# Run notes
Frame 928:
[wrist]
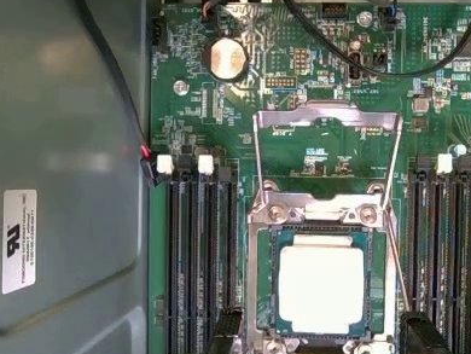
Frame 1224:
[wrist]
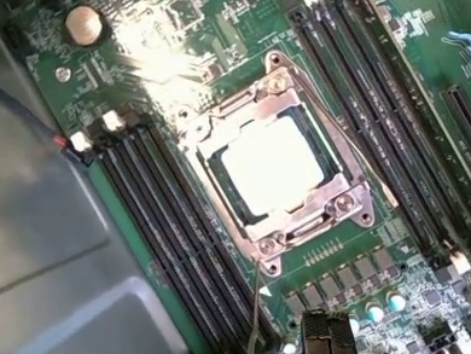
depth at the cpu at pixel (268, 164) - 24.1cm
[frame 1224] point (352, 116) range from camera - 23.5cm
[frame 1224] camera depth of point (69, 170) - 25.9cm
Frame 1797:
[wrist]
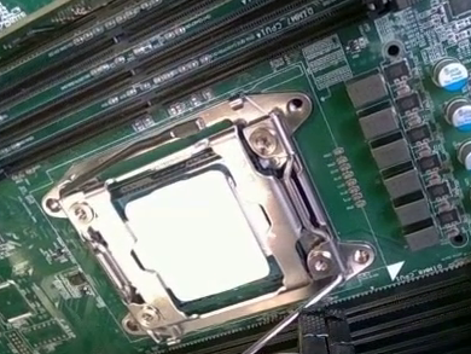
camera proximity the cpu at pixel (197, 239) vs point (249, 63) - point (249, 63)
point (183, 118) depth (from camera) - 15.0cm
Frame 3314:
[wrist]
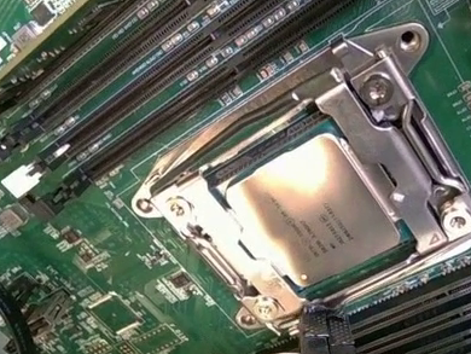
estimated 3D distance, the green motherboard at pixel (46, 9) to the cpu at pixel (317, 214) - 9.3cm
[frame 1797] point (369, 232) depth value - 15.4cm
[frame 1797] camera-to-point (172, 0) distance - 13.7cm
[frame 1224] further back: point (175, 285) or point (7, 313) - point (175, 285)
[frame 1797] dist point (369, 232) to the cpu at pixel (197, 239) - 5.7cm
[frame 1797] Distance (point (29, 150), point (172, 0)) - 7.1cm
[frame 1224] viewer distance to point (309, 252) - 24.9cm
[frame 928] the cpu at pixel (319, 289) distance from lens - 23.5cm
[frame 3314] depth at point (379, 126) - 12.3cm
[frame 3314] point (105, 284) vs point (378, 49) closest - point (378, 49)
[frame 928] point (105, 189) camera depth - 21.2cm
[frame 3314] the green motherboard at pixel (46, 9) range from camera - 13.4cm
